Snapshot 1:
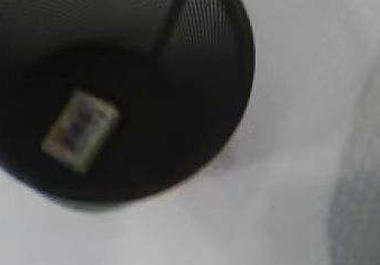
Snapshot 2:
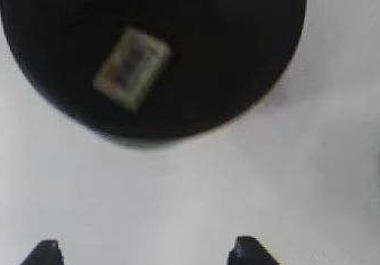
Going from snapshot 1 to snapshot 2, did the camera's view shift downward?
yes
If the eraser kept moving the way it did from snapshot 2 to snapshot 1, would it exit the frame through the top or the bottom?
the bottom
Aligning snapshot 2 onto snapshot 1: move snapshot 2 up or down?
down
